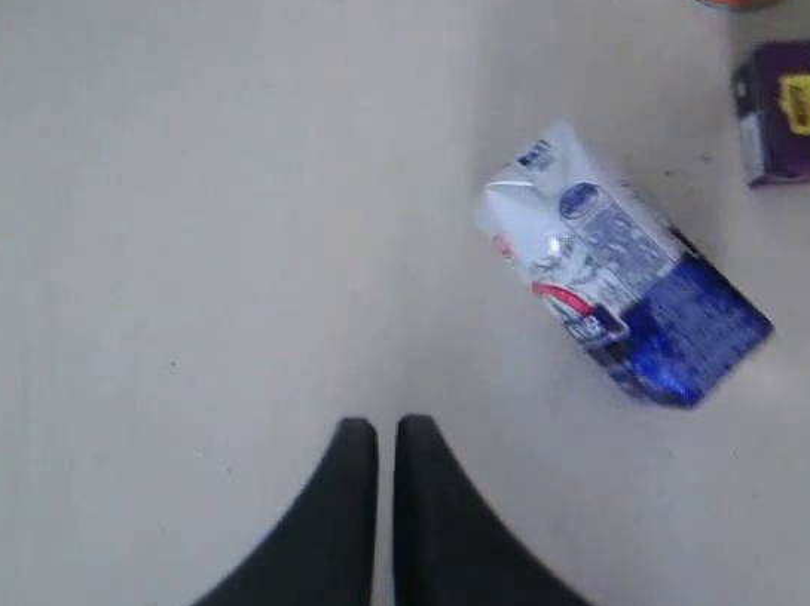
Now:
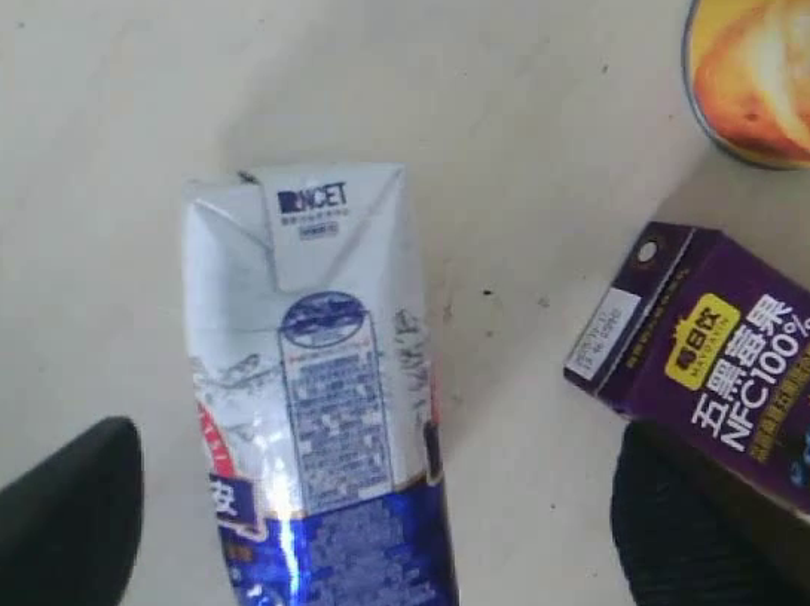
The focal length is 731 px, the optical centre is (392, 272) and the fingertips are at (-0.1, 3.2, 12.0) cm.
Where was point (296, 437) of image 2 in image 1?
[605, 263]
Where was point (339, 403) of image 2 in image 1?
[614, 235]
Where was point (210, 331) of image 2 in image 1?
[531, 241]
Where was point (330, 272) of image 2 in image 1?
[565, 177]
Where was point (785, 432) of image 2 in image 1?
out of view
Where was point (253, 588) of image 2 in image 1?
[641, 361]
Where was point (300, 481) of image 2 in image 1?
[624, 284]
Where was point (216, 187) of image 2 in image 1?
[493, 175]
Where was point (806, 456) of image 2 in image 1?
out of view
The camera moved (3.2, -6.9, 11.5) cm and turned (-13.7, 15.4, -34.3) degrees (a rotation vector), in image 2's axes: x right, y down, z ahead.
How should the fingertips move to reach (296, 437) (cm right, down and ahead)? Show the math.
In image 1: (605, 263)
Lens distortion: small
Corrected for the turn = (605, 263) rotated by (13.7, -15.4, 34.3) degrees = (434, 161)
Parallax in y = 161 - 437 = -276 px
Pixels from centre = 161 - 272 = -111 px
Depth = (focal length * move down - pixels from centre * move ahead) / parallax = (731 * (-6.9) - (-111) * 11.5) / (-276) = (-5043.9 - (-1276.5)) / (-276) = -3767.4 / (-276) = 13.7 cm
Right of the camera = (x - centre x) * depth / focal length = (296 - 392) * 13.7 / 731 = -1.8 cm
Down from the camera = (y - centre y) * depth / focal length = (437 - 272) * 13.7 / 731 = 3.1 cm
From the fingertips = (right, down, depth) - fingertips = (-1.8, 3.1, 13.7) - (-0.1, 3.2, 12.0) = (-1.7, -0.1, 1.7) cm
Would the fingertips close on that exact spot? no
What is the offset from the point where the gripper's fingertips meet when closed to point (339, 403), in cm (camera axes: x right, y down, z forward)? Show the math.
In image 1: (614, 235)
Lens distortion: small
Corrected for the turn = (614, 235) rotated by (13.7, -15.4, 34.3) degrees = (457, 144)
Parallax in y = 144 - 403 = -259 px
Pixels from centre = 144 - 272 = -128 px
Depth = (focal length * move down - pixels from centre * move ahead) / parallax = (731 * (-6.9) - (-128) * 11.5) / (-259) = (-5043.9 - (-1472)) / (-259) = -3571.9 / (-259) = 13.8 cm
Right of the camera = (x - centre x) * depth / focal length = (339 - 392) * 13.8 / 731 = -1.0 cm
Down from the camera = (y - centre y) * depth / focal length = (403 - 272) * 13.8 / 731 = 2.5 cm
From the fingertips = (right, down, depth) - fingertips = (-1.0, 2.5, 13.8) - (-0.1, 3.2, 12.0) = (-0.9, -0.7, 1.8) cm
Would the fingertips close on that exact spot? no
